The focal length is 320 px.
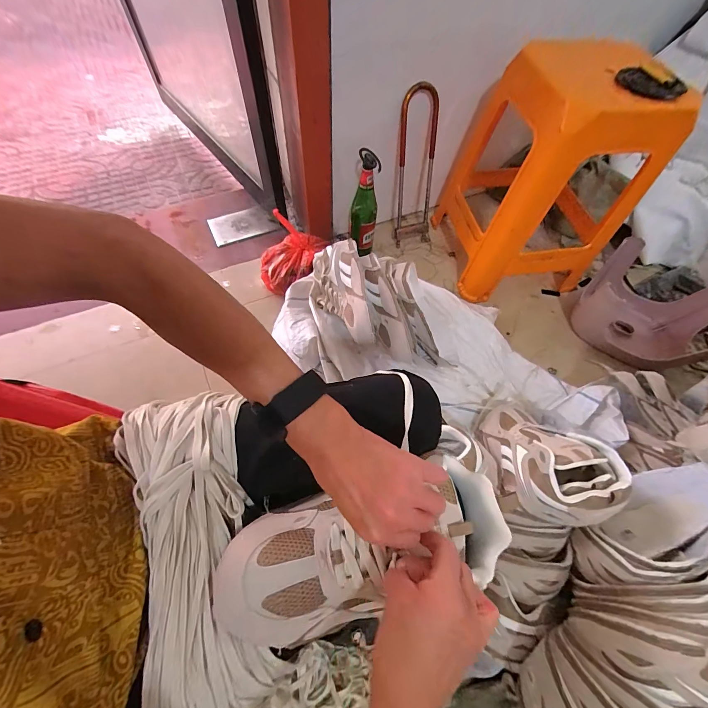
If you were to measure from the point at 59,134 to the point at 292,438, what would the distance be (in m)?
1.503

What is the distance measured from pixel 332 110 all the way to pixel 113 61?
105.1 cm

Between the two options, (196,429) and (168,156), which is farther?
(168,156)

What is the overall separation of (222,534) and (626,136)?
886mm

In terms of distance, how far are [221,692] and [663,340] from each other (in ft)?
3.832

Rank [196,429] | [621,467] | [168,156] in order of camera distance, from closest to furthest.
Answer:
[196,429] → [621,467] → [168,156]

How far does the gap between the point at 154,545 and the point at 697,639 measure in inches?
23.50

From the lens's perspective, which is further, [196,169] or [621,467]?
[196,169]

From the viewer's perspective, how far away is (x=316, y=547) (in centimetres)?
27.5

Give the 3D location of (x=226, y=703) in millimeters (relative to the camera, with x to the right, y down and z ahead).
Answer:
(-102, 282, 254)

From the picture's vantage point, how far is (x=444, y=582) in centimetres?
21.9

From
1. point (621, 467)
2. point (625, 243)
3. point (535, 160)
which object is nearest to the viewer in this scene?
point (621, 467)

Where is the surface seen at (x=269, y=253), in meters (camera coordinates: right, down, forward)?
(-0.224, -0.267, 0.854)

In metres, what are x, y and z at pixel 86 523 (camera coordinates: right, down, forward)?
(-0.222, 0.141, 0.264)

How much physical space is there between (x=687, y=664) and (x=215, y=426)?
0.580 m

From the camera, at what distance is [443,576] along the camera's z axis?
221 millimetres

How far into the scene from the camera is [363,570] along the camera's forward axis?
27.3 cm

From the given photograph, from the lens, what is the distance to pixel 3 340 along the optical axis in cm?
72.3

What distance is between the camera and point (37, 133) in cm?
108.7

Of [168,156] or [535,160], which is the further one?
[168,156]

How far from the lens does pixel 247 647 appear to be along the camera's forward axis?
0.261 metres

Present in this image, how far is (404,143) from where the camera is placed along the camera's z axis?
895 mm

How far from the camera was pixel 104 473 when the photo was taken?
29.4 cm
